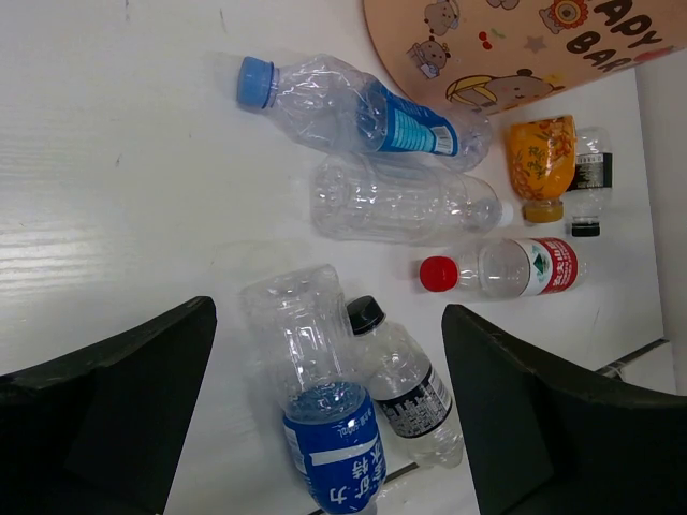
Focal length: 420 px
A point one quarter of the way from the small black cap at (366, 315) toward the small orange bottle at (540, 145) lies on which side of the small black cap at (366, 315), right or left?
A. right
B. left
=> A
To centre the small orange bottle at (540, 145) by extending the frame, which side should I extend, left or right?
A. left
B. right
=> B
Ranking the objects by how close they appear to the image's bottom edge, closest first, does the small orange bottle at (540, 145) rank above the small black cap at (366, 315)?
A. no
B. yes
=> A
